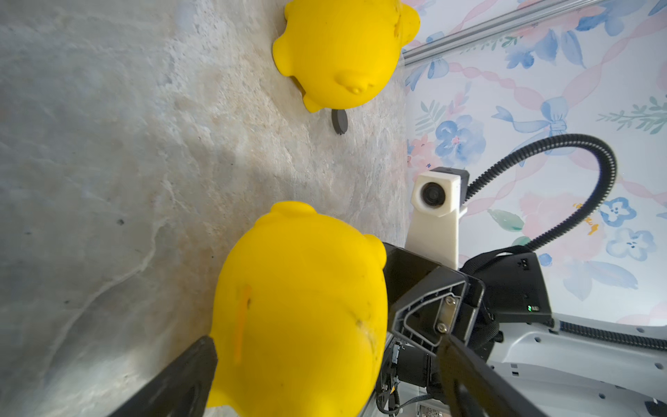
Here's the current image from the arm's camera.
gripper advance needed to reach the piggy bank seen at (337, 48) = 5.7 inches
wrist cam up-down from the gripper's centerline to the piggy bank seen at (337, 48) = 4.4 inches up
